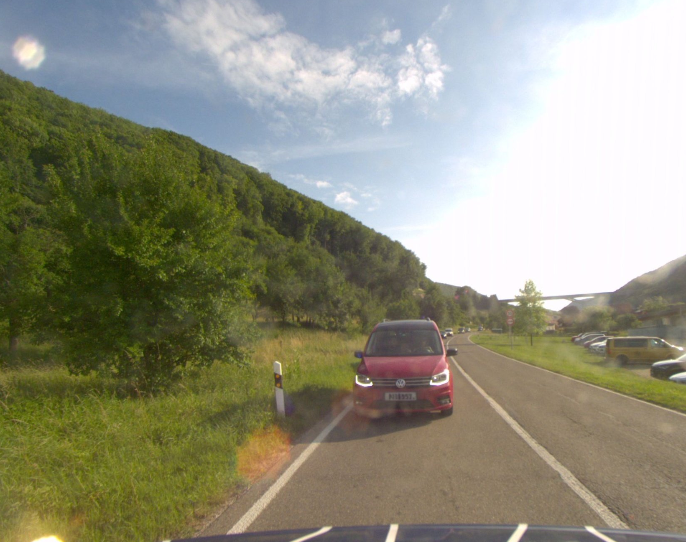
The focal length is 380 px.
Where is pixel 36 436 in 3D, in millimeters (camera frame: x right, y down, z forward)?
(-4217, 2347, 5635)

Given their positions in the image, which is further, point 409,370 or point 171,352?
point 171,352

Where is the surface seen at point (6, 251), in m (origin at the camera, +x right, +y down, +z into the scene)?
(-13.40, -0.56, 17.88)

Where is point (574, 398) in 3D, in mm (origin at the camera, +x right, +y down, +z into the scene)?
(5398, 2910, 7870)

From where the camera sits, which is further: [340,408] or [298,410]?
[340,408]

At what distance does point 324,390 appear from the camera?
9.32m

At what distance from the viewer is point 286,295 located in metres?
34.5

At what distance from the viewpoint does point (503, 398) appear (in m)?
8.19

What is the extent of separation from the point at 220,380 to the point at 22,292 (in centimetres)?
1093

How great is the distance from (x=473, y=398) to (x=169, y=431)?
629cm

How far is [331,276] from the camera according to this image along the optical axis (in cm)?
3802

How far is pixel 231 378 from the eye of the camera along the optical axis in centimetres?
1306

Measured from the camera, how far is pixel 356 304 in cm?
4057

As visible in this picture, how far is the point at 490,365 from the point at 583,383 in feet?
20.4

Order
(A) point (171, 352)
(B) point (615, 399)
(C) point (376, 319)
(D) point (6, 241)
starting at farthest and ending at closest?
(C) point (376, 319) > (D) point (6, 241) > (A) point (171, 352) > (B) point (615, 399)

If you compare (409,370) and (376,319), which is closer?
(409,370)

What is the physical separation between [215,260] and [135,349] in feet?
12.7

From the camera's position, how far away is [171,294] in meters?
10.4

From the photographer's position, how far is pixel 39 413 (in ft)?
25.0

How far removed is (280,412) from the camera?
6.58 metres

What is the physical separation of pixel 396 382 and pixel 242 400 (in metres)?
4.27

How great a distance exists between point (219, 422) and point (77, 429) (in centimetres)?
198

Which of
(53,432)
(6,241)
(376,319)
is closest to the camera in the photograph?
(53,432)
